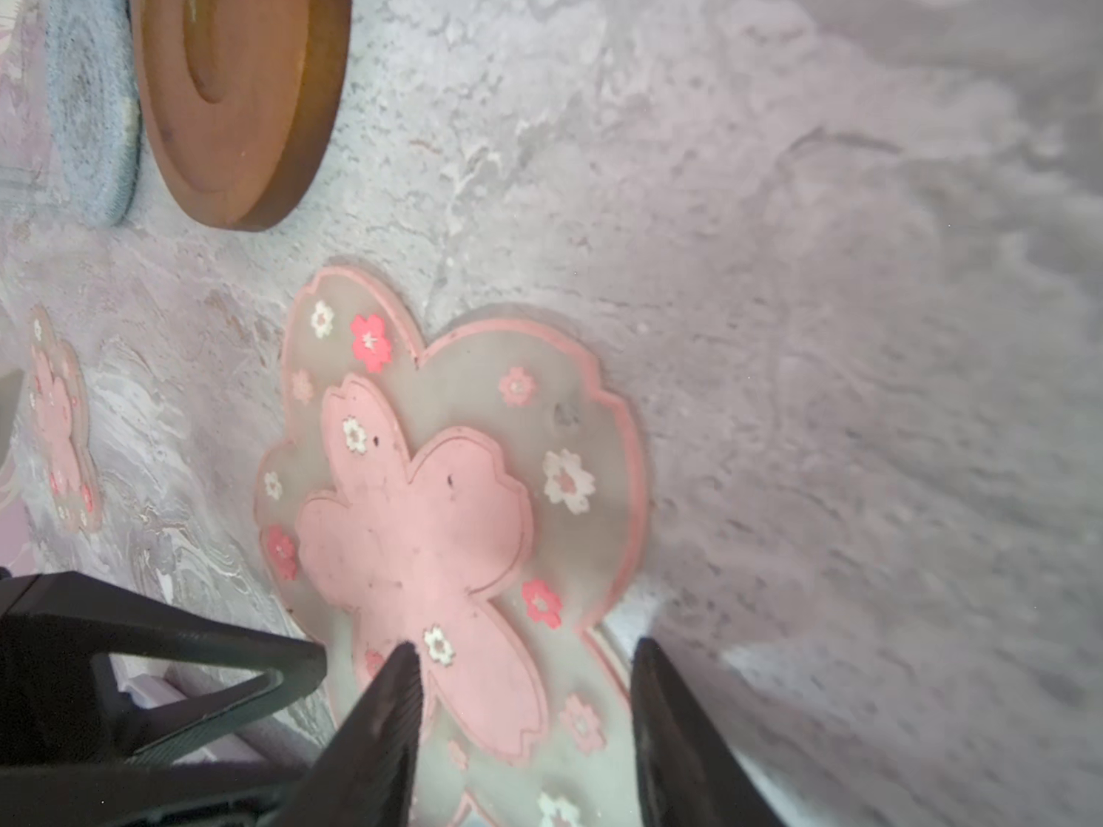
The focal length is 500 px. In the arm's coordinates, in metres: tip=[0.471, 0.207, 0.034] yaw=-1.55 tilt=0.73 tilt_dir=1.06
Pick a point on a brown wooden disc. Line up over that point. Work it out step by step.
Brown wooden disc: at (240, 18)
Going straight down, the gripper lands at: (560, 631)
Offset right in the image ≈ -0.098 m
Offset up in the image ≈ 0.139 m
Image right, in the arm's axes = (cos(yaw), sin(yaw)) = (cos(-1.55), sin(-1.55)) = (0.021, -1.000)
Image up, in the arm's axes = (-sin(yaw), cos(yaw)) = (1.000, 0.021)
Move = offset right × image right + offset up × image up = -0.098 × (0.021, -1.000) + 0.139 × (1.000, 0.021) = (0.137, 0.101) m
New position = tip + move = (0.471, 0.207) + (0.137, 0.101) = (0.608, 0.308) m
Distance to move = √(0.137² + 0.101²) = 0.170 m
Lined up before the move (within 0.02 m)? 0.170 ≥ 0.02, so no
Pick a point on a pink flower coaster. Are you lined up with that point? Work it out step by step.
Pink flower coaster: at (57, 401)
Going straight down, the gripper lands at: (560, 631)
Offset right in the image ≈ -0.400 m
Offset up in the image ≈ 0.010 m
Image right, in the arm's axes = (cos(yaw), sin(yaw)) = (cos(-1.55), sin(-1.55)) = (0.021, -1.000)
Image up, in the arm's axes = (-sin(yaw), cos(yaw)) = (1.000, 0.021)
Move = offset right × image right + offset up × image up = -0.400 × (0.021, -1.000) + 0.010 × (1.000, 0.021) = (0.002, 0.400) m
New position = tip + move = (0.471, 0.207) + (0.002, 0.400) = (0.473, 0.607) m
Distance to move = √(0.002² + 0.400²) = 0.400 m
Lined up (within 0.02 m)? 0.400 ≥ 0.02, so no
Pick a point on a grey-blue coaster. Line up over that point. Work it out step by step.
Grey-blue coaster: at (92, 89)
Going straight down, the gripper lands at: (560, 631)
Offset right in the image ≈ -0.232 m
Offset up in the image ≈ 0.154 m
Image right, in the arm's axes = (cos(yaw), sin(yaw)) = (cos(-1.55), sin(-1.55)) = (0.021, -1.000)
Image up, in the arm's axes = (-sin(yaw), cos(yaw)) = (1.000, 0.021)
Move = offset right × image right + offset up × image up = -0.232 × (0.021, -1.000) + 0.154 × (1.000, 0.021) = (0.149, 0.235) m
New position = tip + move = (0.471, 0.207) + (0.149, 0.235) = (0.620, 0.442) m
Distance to move = √(0.149² + 0.235²) = 0.278 m
Lined up before the move (within 0.02 m)? 0.278 ≥ 0.02, so no
